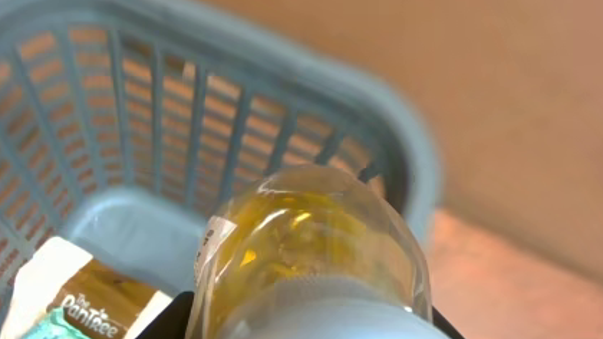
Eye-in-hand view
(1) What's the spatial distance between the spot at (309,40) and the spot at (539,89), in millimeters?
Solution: 242 millimeters
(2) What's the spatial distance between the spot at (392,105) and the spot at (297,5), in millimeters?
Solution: 235 millimeters
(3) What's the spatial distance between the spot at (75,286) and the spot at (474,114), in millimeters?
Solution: 426 millimeters
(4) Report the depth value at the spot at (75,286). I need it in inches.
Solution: 16.3 inches
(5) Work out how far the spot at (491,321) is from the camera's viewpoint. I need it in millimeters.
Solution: 550 millimeters
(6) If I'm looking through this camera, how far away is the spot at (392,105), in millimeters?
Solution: 307 millimeters
